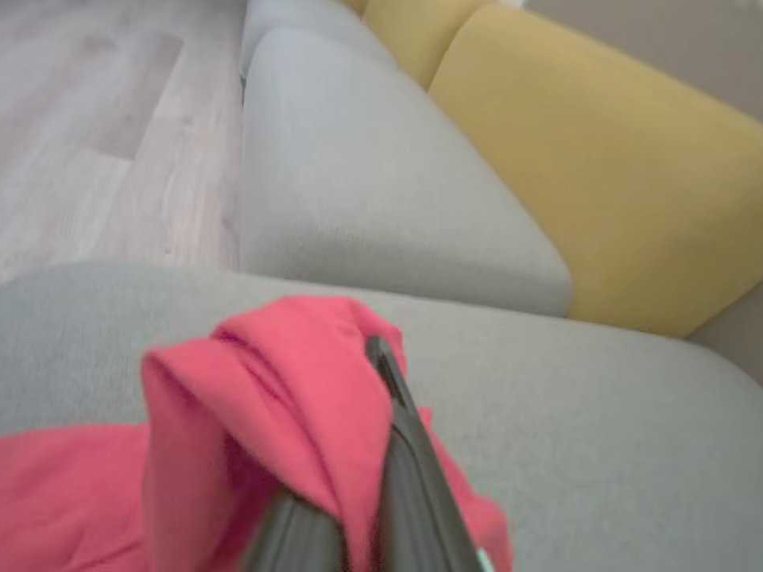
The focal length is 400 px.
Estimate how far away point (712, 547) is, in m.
0.349
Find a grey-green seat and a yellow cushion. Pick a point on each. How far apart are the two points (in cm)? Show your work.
Grey-green seat: pixel (644, 463), depth ~ 39.8 cm
Yellow cushion: pixel (668, 193), depth ~ 63.0 cm
Offset across the image ~ 38.8 cm
Depth offset = 63.0 - 39.8 = 23.2 cm
Distance = sqrt(offset across the image**2 + depth offset**2) = sqrt(38.8**2 + 23.2**2) = 45.2 cm
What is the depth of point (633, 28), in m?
1.022
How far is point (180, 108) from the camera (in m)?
1.406
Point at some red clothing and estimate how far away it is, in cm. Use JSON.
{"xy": [103, 497], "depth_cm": 18.0}
